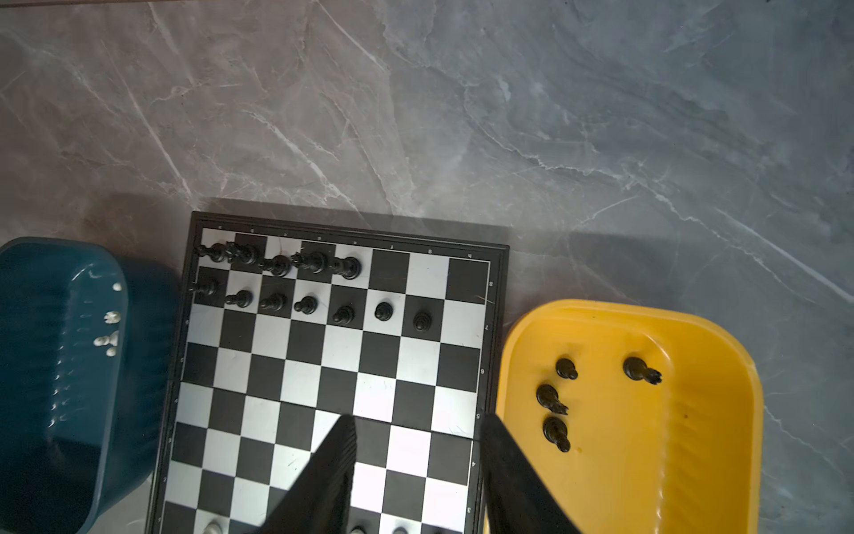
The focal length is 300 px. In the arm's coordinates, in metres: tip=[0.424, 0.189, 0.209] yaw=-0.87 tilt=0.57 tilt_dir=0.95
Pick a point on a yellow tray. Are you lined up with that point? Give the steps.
Yellow tray: pixel (659, 466)
Spot straight below the gripper: (444, 337)
Error right in the picture: about 0.176 m
Error up in the picture: about -0.098 m
Picture right, in the arm's axes = (cos(yaw), sin(yaw)) = (cos(-0.87), sin(-0.87)) = (0.645, -0.764)
Picture up, in the arm's axes = (-sin(yaw), cos(yaw)) = (0.764, 0.645)
Move = error right * picture right + error up * picture up = 0.176 * (0.645, -0.764) + (-0.098) * (0.764, 0.645) = (0.039, -0.198) m
Goal = tip + move = (0.424, 0.189) + (0.039, -0.198) = (0.463, -0.009) m
Length of the move = sqrt(0.039^2 + (-0.198)^2) = 0.202 m
Lined up (within 0.02 m)? 0.202 >= 0.02, so no
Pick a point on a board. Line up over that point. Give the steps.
Board: pixel (271, 371)
Spot straight below the gripper: (444, 337)
Error right in the picture: about -0.163 m
Error up in the picture: about -0.033 m
Picture right, in the arm's axes = (cos(yaw), sin(yaw)) = (cos(-0.87), sin(-0.87)) = (0.645, -0.764)
Picture up, in the arm's axes = (-sin(yaw), cos(yaw)) = (0.764, 0.645)
Move = error right * picture right + error up * picture up = -0.163 * (0.645, -0.764) + (-0.033) * (0.764, 0.645) = (-0.130, 0.103) m
Goal = tip + move = (0.424, 0.189) + (-0.130, 0.103) = (0.294, 0.292) m
Length of the move = sqrt((-0.130)^2 + 0.103^2) = 0.166 m
Lined up before the move (within 0.02 m)? 0.166 >= 0.02, so no
